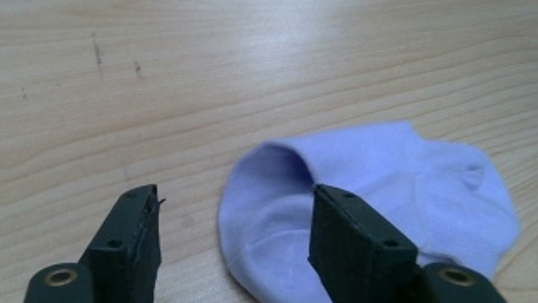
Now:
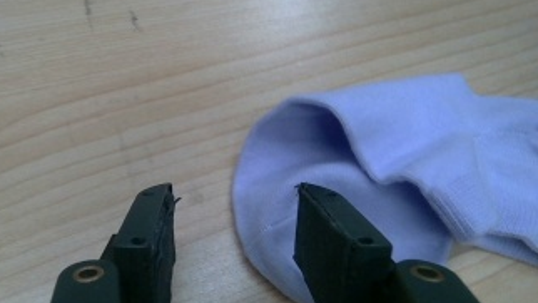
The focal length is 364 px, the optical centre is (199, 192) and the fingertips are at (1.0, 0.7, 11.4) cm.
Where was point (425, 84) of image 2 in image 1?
[378, 130]
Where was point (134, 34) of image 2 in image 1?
[138, 81]
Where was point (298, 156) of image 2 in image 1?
[273, 188]
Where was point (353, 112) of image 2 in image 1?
[316, 154]
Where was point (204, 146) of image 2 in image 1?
[196, 178]
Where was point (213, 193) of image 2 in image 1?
[202, 218]
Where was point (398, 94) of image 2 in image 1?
[355, 139]
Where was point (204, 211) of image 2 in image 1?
[194, 233]
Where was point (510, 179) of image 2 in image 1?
[443, 210]
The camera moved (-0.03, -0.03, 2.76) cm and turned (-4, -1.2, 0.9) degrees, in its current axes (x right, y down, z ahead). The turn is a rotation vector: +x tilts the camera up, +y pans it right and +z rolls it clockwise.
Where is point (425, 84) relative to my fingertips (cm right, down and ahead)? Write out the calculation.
In image 1: (378, 130)
Lens distortion: small
With the camera's turn undone = (378, 130) rotated by (4, 1.2, -0.9) degrees = (389, 100)
Shift in x = 389 - 425 = -36 px
Pixels from centre = 389 - 199 = 190 px
Depth = (focal length * move right - pixels from centre * move ahead) / shift = (364 * (-0.03) - 190 * 2.76) / (-36) = (-10.92 - 524.4) / (-36) = -535.32 / (-36) = 14.9 cm
Right of the camera: about 9.4 cm
Down from the camera: about -4.5 cm
Offset = (right, down, depth) - fingertips = (9.4, -4.5, 14.9) - (1.0, 0.7, 11.4) = (8.4, -5.2, 3.5) cm
Is that point where the fingertips would close? no
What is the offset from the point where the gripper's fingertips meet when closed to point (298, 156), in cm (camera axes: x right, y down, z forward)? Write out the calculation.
In image 1: (273, 188)
Lens distortion: small
With the camera's turn undone = (273, 188) rotated by (4, 1.2, -0.9) degrees = (281, 161)
Shift in x = 281 - 298 = -17 px
Pixels from centre = 281 - 199 = 82 px
Depth = (focal length * move right - pixels from centre * move ahead) / shift = (364 * (-0.03) - 82 * 2.76) / (-17) = (-10.92 - 226.32) / (-17) = -237.24 / (-17) = 14.0 cm
Right of the camera = (x - centre x) * depth / focal length = (298 - 199) * 14.0 / 364 = 3.8 cm
Down from the camera = (y - centre y) * depth / focal length = (156 - 192) * 14.0 / 364 = -1.4 cm
Offset = (right, down, depth) - fingertips = (3.8, -1.4, 14.0) - (1.0, 0.7, 11.4) = (2.8, -2.1, 2.6) cm
Is that point where the fingertips would close? no
